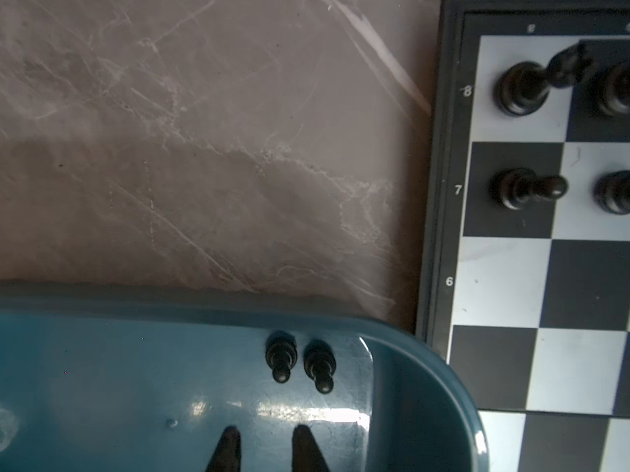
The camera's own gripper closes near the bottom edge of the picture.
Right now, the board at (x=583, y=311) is 14.3 cm from the gripper tips.
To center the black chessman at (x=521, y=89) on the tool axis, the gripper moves 9.5 cm to the right and 8.6 cm up.
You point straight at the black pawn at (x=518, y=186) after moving 9.8 cm to the right and 5.4 cm up.
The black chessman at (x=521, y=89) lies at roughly 12.1 cm from the camera.
